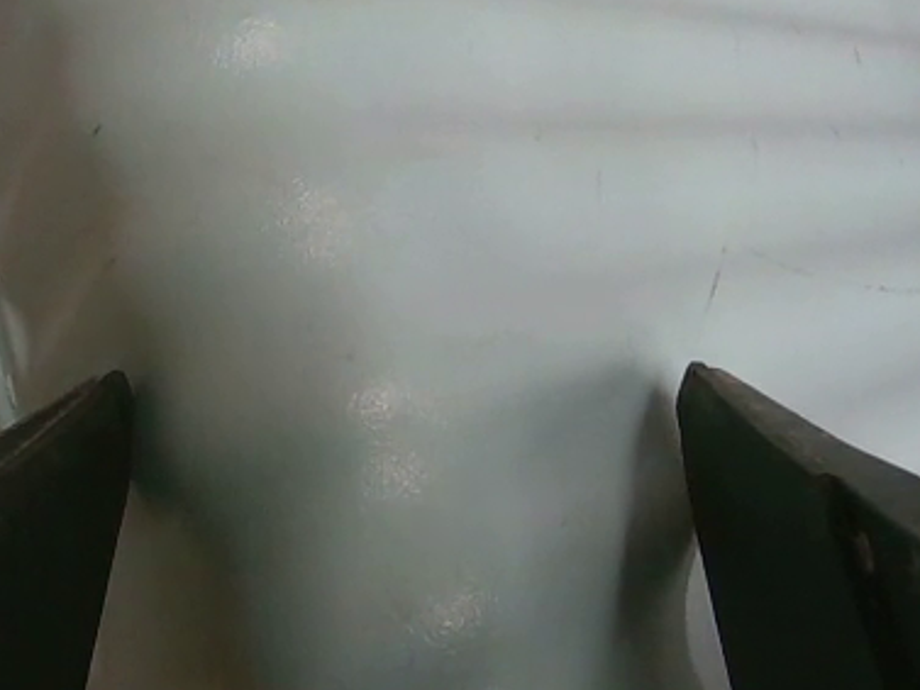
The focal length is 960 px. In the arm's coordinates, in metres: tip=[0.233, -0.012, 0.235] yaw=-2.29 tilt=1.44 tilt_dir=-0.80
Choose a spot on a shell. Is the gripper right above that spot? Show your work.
Shell: pixel (435, 176)
Going straight down, the gripper lands at: (412, 395)
Error right in the image ~ -0.009 m, ignoring height (the point only appears right of the landing spot because of the viewpoint)
Error up in the image ~ 0.024 m
Image right, in the arm's axes = (cos(yaw), sin(yaw)) = (cos(-2.29), sin(-2.29)) = (-0.659, -0.752)
Image up, in the arm's axes = (-sin(yaw), cos(yaw)) = (0.752, -0.659)
Move = error right * image right + error up * image up = -0.009 * (-0.659, -0.752) + 0.024 * (0.752, -0.659) = (0.024, -0.009) m
Target = tip + move = (0.233, -0.012) + (0.024, -0.009) = (0.257, -0.021) m
Distance to move = sqrt(0.024**2 + (-0.009)**2) = 0.026 m
Lined up (within 0.02 m)? 0.026 >= 0.02, so no
